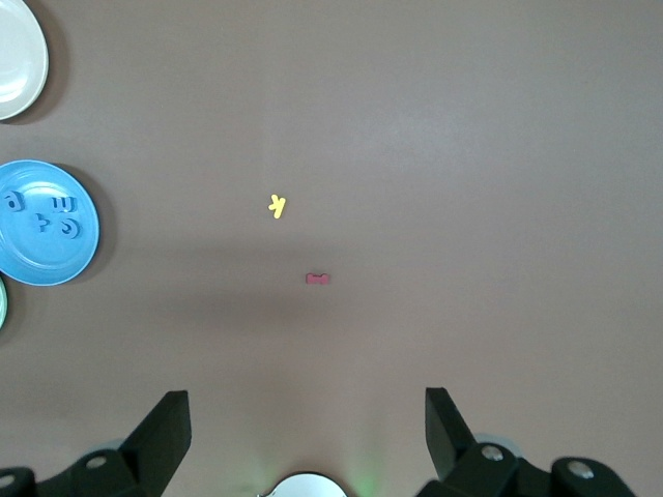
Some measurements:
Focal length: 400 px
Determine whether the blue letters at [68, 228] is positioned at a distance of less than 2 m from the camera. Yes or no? yes
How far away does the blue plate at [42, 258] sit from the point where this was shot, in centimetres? 64.8
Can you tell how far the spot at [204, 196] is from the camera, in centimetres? 63.0
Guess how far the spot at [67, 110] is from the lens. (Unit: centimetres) 61.3
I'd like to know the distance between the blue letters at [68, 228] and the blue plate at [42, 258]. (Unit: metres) 0.071
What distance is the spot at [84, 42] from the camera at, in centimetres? 59.5
